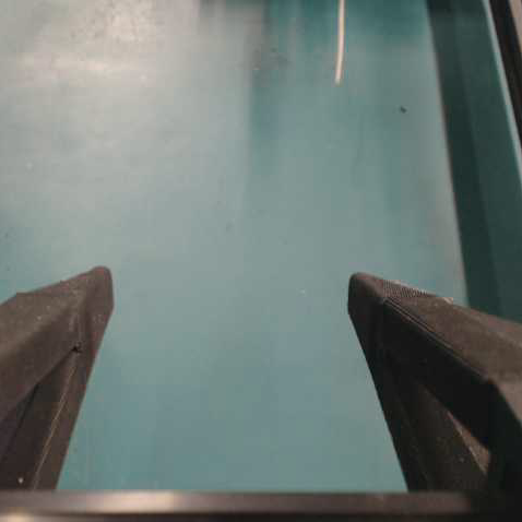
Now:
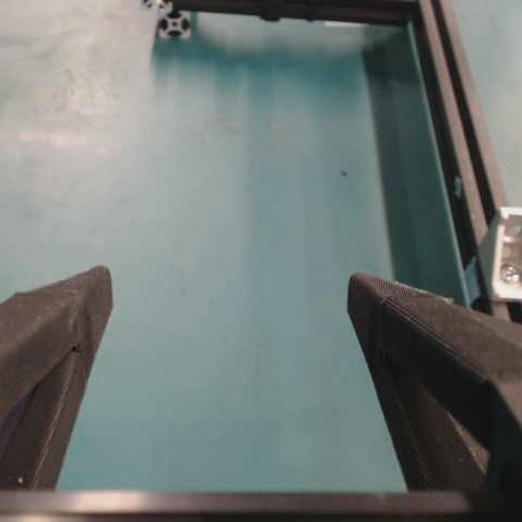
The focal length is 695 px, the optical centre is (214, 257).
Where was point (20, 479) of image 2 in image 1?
on the gripper
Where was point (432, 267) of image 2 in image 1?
[499, 212]
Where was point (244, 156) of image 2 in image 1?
[295, 89]
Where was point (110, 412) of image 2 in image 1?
[151, 352]
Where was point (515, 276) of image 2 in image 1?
out of view
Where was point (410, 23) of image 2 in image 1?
out of view
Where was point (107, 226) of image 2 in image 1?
[149, 158]
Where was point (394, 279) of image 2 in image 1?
[457, 223]
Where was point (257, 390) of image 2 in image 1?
[307, 335]
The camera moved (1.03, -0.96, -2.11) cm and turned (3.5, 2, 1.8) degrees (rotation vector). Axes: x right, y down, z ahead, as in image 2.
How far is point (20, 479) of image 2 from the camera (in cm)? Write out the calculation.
In image 1: it moves with the camera, so can't triangulate
Estimated depth ≈ 12.6 cm
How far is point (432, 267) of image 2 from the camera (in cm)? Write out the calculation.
In image 1: (499, 212)
Lens distortion: small
Without the rotation = (499, 212) rotated by (-3.5, -2, -1.8) degrees = (470, 246)
Parallax in x = 470 − 432 = 38 px
Pixels from centre = 470 − 214 = 256 px
Depth = (focal length × move right − pixels from centre × move ahead) ÷ parallax = (695 × 1.03 − 256 × (-2.11)) ÷ 38 = (715.85 − (-540.16)) ÷ 38 = 1256.01 ÷ 38 = 33.1 cm
